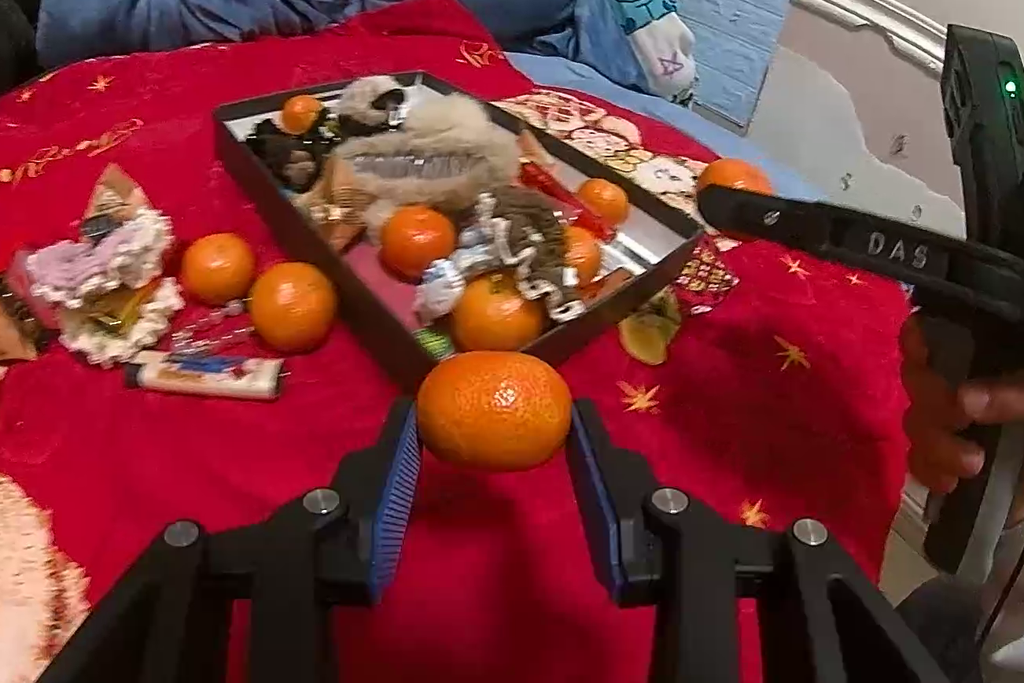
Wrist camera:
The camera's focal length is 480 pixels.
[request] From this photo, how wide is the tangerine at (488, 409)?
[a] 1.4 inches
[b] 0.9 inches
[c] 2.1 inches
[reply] [a]
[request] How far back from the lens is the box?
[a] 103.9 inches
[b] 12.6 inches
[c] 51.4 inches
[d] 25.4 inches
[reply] [b]
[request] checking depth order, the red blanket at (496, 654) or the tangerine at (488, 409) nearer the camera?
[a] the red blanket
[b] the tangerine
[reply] [b]
